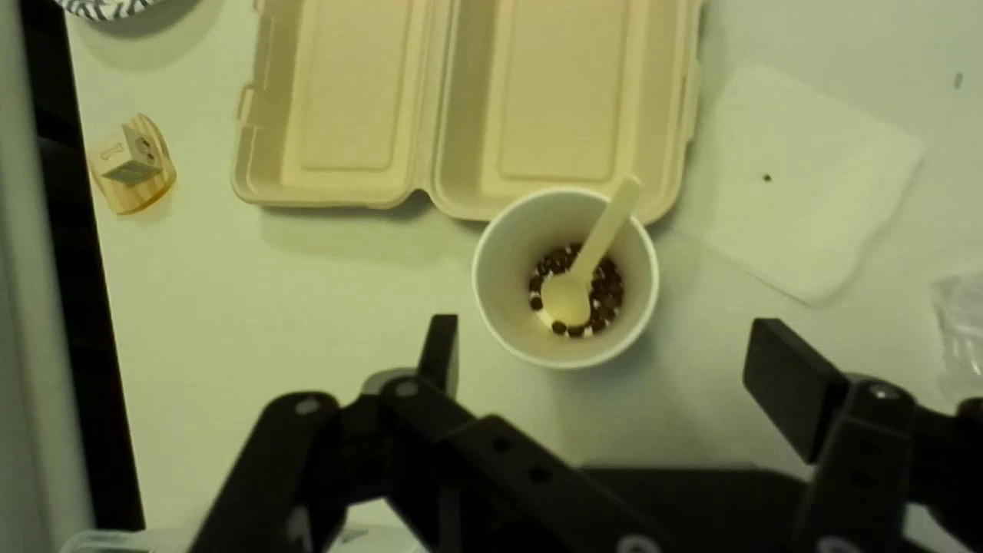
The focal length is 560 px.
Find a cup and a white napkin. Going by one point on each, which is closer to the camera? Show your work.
Cup: pixel (547, 221), depth ≈ 31.1 cm
White napkin: pixel (800, 170), depth ≈ 35.5 cm
Compare the depths: 31.1 < 35.5
Answer: cup
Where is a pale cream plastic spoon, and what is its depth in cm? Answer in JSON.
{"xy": [564, 293], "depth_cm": 36.0}
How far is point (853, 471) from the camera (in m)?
0.086
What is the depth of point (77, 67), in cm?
48.0
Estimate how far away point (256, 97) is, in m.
0.410
